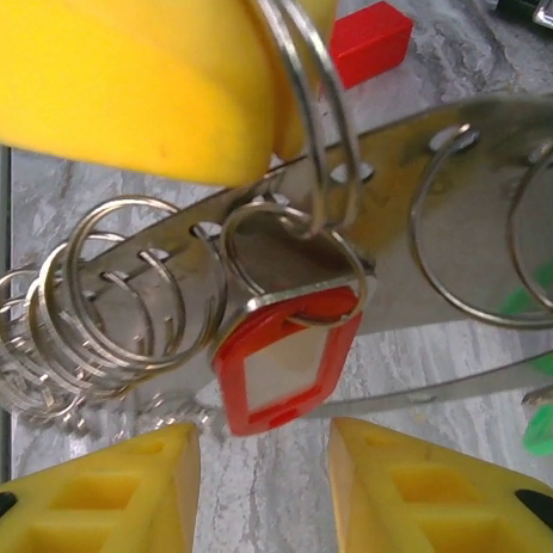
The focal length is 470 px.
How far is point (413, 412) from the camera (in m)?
0.200
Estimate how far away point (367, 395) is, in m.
0.204
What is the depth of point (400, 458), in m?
0.073
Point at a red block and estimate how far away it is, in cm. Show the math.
Position in the image: (370, 38)
Edges: (360, 11), (385, 69)
Span in pixels = sqrt((385 - 360)^2 + (69 - 11)^2) = 63 px
Real span: about 3.8 cm
Depth = focal length * real span / span in pixels = 470 * 3.8 / 63 = 28.3 cm
